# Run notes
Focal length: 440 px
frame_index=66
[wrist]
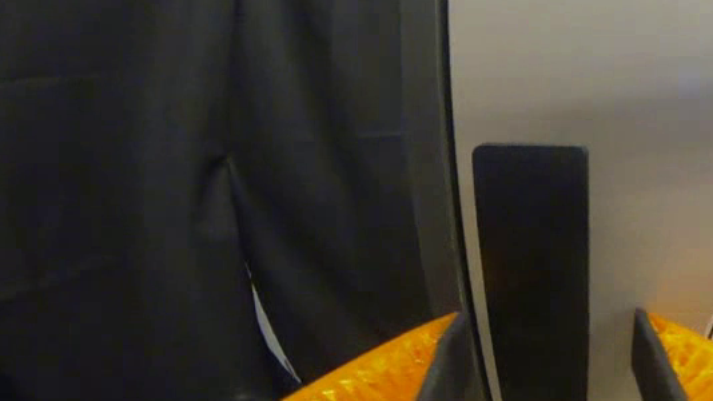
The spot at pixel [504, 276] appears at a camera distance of 13.6cm.
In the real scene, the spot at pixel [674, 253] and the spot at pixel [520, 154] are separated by 6.1cm, point to point.
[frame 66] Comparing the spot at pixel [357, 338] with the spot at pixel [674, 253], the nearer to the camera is the spot at pixel [674, 253].
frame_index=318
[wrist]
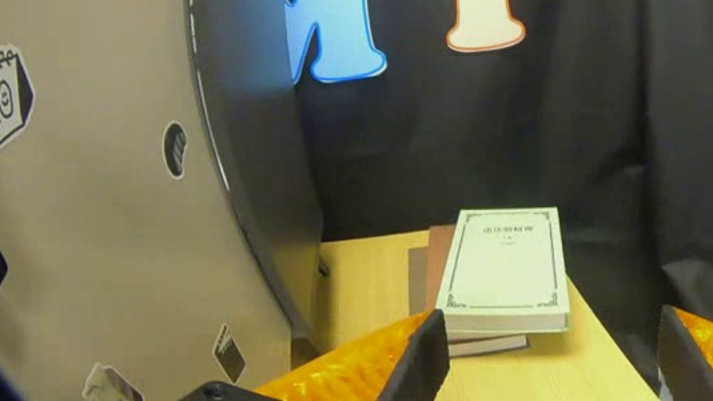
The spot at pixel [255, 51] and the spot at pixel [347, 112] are 37.4cm apart.
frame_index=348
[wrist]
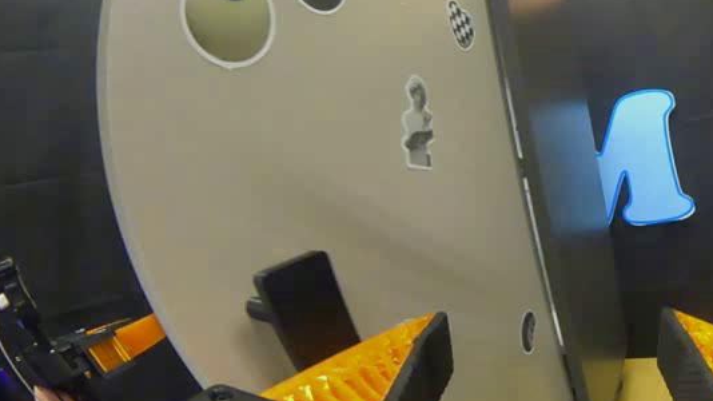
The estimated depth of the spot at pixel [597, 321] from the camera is 46.9cm.
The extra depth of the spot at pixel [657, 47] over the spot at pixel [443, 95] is 32.0cm.
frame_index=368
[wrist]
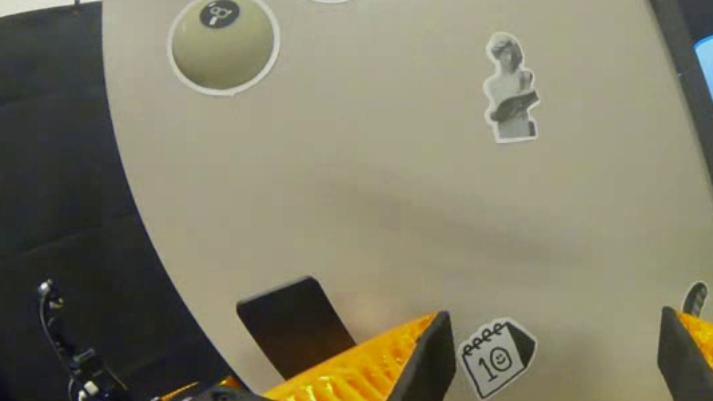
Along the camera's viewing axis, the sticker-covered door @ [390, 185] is 17.0cm out.
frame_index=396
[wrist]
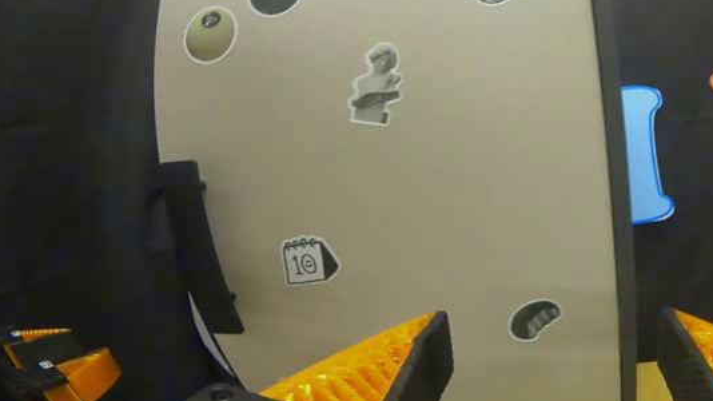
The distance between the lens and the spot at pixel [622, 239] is 30.6cm.
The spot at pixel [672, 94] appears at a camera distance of 61.2cm.
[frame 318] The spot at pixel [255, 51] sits 47.7cm from the camera.
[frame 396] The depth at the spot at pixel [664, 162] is 63.8cm.
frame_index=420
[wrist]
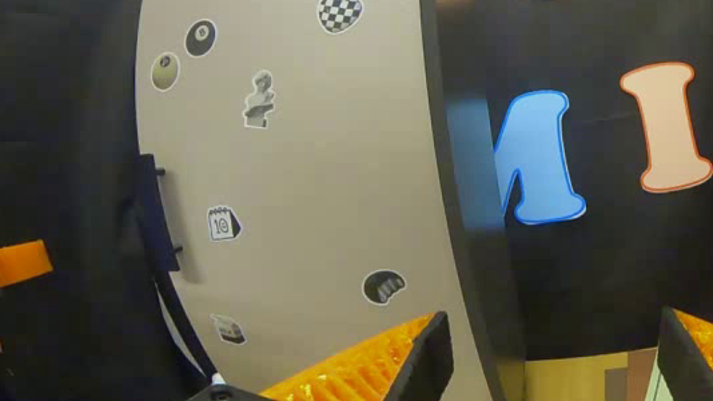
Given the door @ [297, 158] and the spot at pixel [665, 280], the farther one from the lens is the spot at pixel [665, 280].
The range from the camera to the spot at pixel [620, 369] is 63.5cm.
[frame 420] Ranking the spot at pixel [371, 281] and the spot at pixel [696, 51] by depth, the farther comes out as the spot at pixel [696, 51].
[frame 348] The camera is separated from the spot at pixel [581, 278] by 43.2cm.
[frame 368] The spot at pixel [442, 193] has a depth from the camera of 17.8cm.
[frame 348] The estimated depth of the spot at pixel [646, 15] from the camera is 60.8cm.
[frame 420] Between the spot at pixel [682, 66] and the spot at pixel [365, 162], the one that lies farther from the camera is the spot at pixel [682, 66].
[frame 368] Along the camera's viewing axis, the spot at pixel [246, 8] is 15.0cm out.
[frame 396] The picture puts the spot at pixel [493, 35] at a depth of 29.1cm.
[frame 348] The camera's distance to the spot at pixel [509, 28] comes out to 34.8cm.
